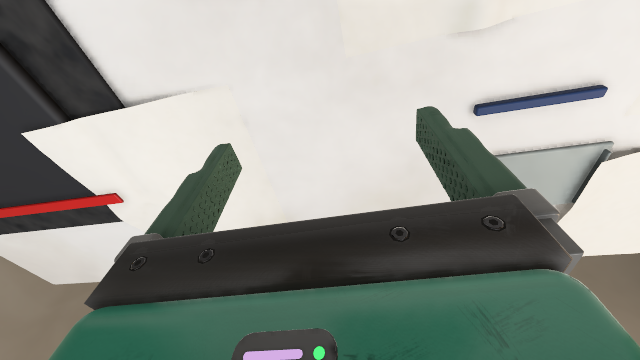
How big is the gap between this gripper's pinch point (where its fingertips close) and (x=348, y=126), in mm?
207

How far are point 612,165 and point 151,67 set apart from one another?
0.634 metres

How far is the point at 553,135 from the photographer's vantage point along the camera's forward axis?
34.0 cm

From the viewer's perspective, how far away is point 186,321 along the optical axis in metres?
0.052

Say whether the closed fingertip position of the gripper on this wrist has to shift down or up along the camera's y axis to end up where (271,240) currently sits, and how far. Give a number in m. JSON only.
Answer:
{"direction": "down", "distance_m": 0.040}

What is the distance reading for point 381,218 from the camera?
0.209 feet

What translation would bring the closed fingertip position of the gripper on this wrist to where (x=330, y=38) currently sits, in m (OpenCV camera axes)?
(0.011, -0.135, 0.126)

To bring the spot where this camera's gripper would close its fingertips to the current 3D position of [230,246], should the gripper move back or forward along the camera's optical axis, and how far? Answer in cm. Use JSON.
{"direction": "back", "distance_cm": 8.4}

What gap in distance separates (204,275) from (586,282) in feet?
6.624

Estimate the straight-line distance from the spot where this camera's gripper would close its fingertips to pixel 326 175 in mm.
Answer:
258

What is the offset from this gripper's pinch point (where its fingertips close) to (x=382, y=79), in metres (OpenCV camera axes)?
(0.076, -0.099, 0.152)

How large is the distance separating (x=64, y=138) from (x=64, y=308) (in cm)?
197.2

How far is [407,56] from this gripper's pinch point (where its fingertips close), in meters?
0.205

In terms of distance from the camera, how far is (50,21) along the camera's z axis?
0.894 ft

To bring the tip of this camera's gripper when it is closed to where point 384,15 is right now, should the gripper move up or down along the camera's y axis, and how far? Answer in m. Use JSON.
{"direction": "up", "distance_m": 0.149}

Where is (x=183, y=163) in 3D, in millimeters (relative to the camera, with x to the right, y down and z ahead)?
(-220, -27, 398)

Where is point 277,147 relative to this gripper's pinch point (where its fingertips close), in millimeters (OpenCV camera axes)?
(-66, -26, 226)

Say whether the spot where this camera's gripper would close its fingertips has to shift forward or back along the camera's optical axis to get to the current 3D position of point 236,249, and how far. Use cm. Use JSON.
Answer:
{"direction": "back", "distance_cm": 8.5}

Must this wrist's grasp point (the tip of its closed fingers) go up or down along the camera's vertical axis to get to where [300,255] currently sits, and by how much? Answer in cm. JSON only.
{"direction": "down", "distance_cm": 4.2}

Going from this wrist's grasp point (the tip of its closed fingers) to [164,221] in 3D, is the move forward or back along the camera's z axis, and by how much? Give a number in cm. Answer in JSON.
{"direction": "back", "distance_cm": 4.9}
